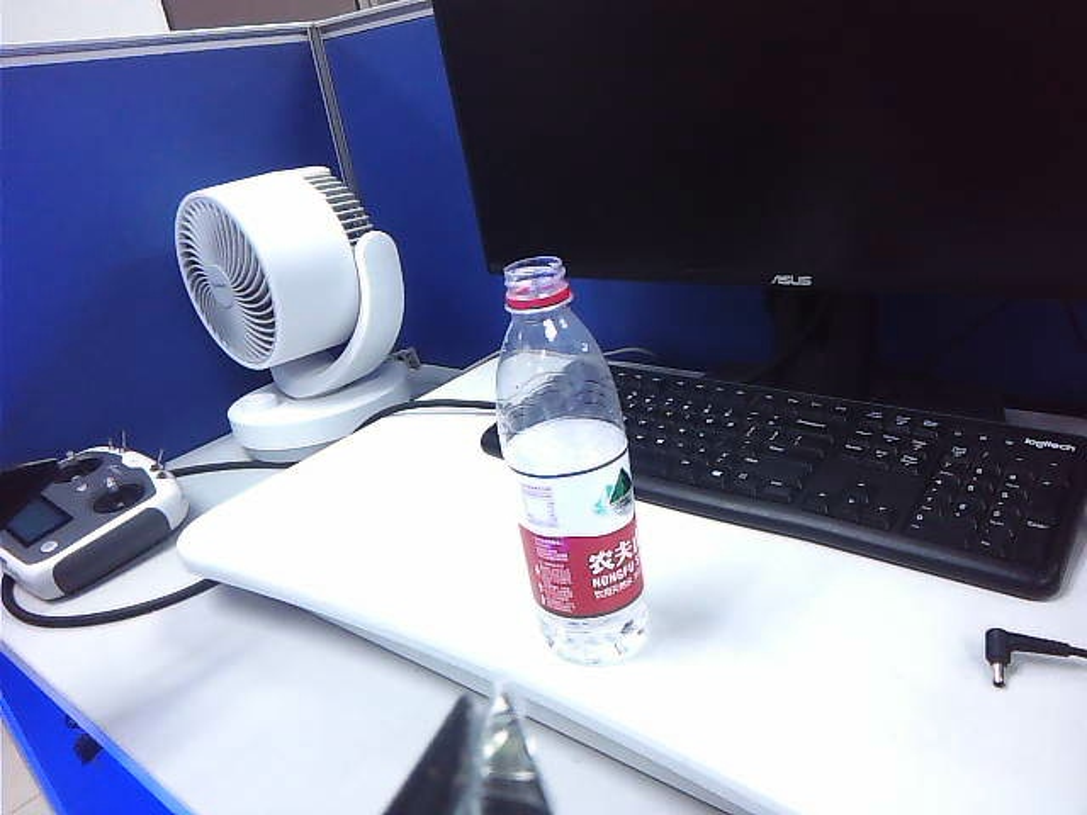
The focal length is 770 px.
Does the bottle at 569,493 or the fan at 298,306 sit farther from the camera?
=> fan
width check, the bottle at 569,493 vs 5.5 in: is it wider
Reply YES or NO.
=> NO
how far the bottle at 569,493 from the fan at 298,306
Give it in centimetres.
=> 50.9
